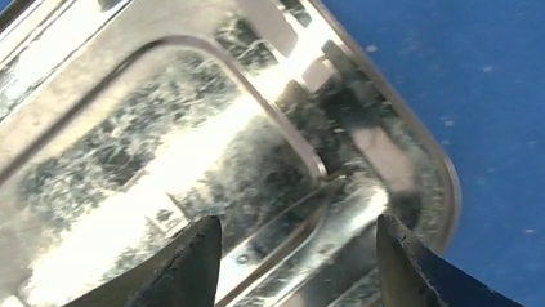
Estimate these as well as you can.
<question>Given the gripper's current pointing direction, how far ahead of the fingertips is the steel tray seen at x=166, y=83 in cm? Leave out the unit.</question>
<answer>5.4</answer>
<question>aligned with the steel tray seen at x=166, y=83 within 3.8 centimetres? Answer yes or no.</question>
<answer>No</answer>
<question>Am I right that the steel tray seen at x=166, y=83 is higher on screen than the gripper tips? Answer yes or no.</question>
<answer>Yes</answer>
